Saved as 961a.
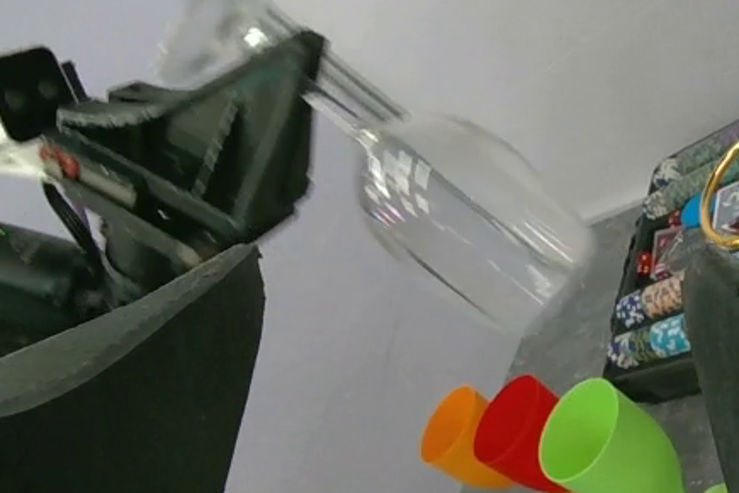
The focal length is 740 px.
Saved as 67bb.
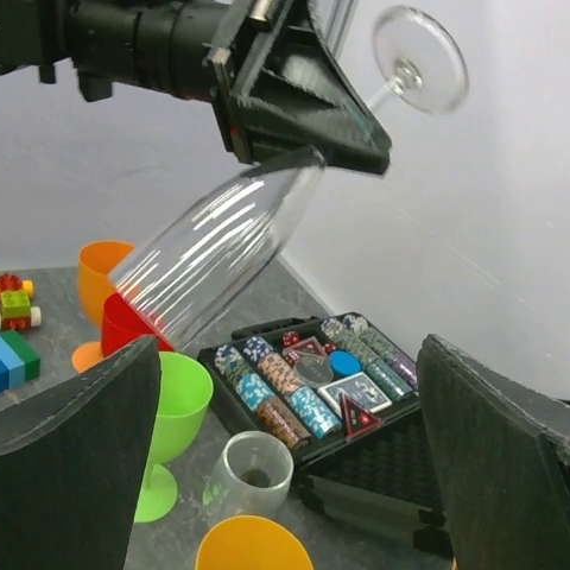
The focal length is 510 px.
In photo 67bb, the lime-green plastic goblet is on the left.
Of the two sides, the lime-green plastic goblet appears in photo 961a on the right.
